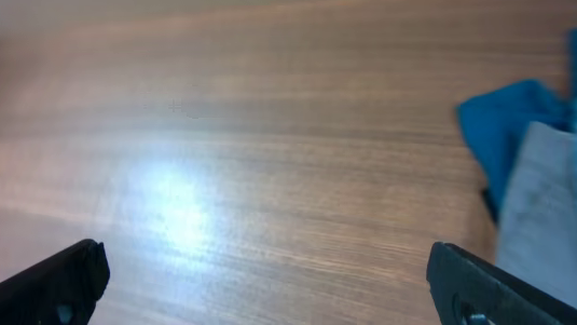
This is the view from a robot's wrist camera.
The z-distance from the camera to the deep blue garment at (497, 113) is 0.360 m.
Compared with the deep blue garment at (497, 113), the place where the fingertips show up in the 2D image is lower.
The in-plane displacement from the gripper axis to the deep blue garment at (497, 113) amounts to 0.237 m to the right and 0.064 m down.
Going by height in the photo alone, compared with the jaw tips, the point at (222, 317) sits lower.
